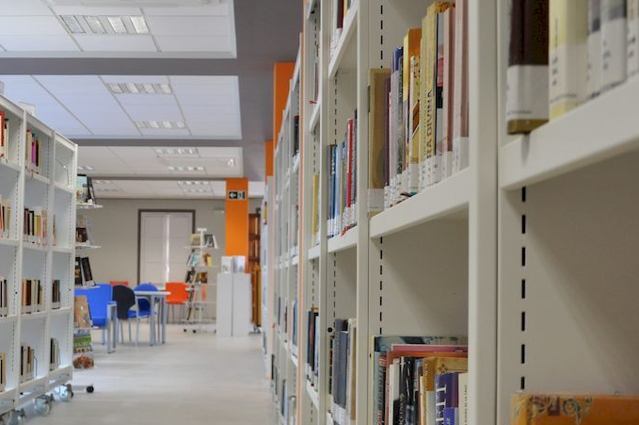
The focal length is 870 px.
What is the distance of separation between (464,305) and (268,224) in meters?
9.69

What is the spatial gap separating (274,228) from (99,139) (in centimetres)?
529

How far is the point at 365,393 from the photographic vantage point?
5.75 ft

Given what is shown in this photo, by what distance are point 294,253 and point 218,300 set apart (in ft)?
32.8

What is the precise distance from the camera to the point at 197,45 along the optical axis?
26.1 ft

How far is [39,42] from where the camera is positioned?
778cm

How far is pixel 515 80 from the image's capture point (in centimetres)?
81

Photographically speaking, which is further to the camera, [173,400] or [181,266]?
[181,266]

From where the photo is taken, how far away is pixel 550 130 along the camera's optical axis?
75 centimetres

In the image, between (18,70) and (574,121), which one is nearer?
(574,121)

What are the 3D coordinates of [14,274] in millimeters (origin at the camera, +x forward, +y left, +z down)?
(5456, 1972, 401)

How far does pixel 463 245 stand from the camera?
1775 millimetres

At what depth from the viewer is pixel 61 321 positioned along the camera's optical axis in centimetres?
707

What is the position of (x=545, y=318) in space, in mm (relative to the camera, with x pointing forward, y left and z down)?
(872, -216, 103)

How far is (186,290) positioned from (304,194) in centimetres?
1576

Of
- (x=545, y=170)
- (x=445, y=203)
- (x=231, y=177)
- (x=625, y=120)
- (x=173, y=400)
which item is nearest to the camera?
(x=625, y=120)

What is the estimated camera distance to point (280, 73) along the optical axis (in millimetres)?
8471

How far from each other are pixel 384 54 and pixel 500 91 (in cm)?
97

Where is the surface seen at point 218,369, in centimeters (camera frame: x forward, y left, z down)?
(922, 107, 168)

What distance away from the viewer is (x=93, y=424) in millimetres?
5702

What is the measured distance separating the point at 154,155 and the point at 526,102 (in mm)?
14562

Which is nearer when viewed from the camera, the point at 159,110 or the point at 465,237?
the point at 465,237

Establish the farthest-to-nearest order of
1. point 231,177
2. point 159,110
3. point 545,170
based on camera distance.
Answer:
point 231,177 > point 159,110 > point 545,170
